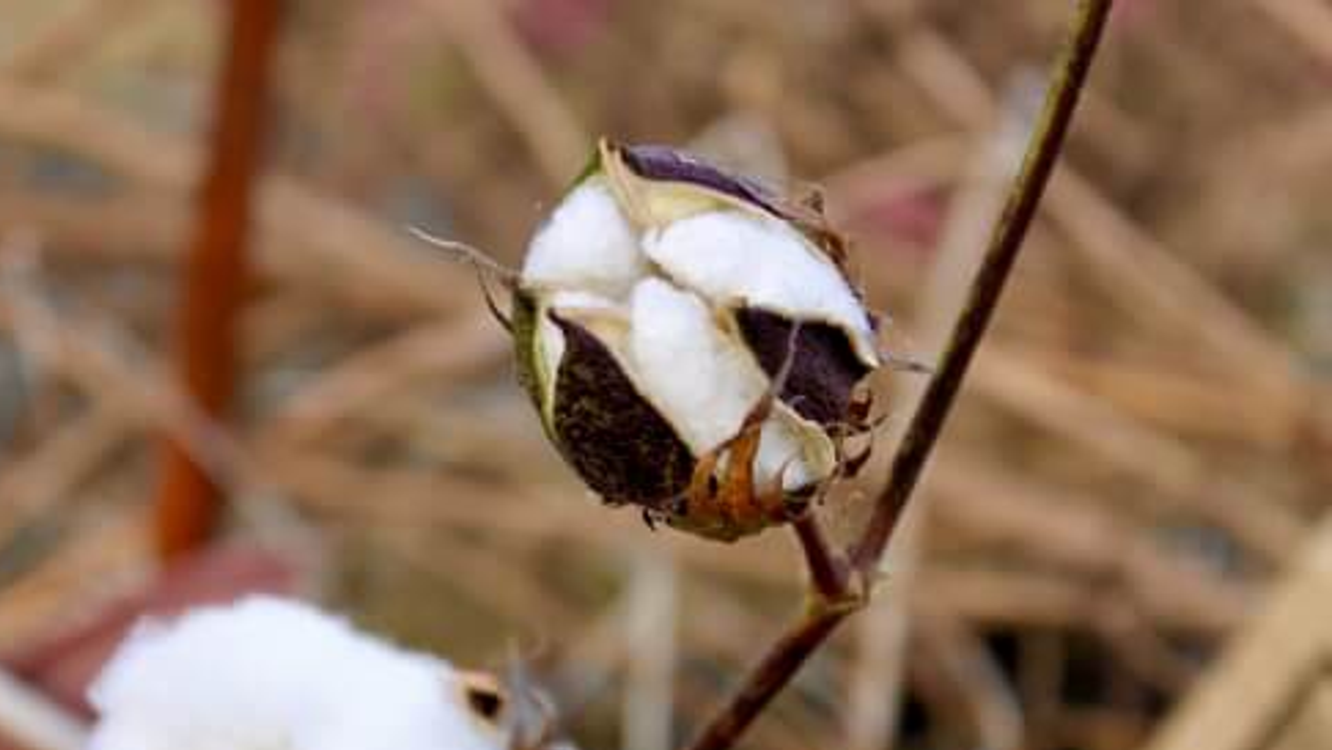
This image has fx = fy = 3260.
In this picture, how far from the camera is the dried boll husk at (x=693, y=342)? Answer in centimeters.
About 30.9 cm from the camera.

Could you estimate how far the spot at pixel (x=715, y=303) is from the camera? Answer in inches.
It's 12.1 in away.

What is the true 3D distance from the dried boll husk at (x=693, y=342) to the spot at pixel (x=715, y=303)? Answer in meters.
I get 0.004 m.

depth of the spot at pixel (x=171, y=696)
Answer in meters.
Roughly 0.360 m.

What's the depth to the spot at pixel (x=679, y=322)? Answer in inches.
Maybe 12.2 in.

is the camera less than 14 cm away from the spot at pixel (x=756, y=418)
no

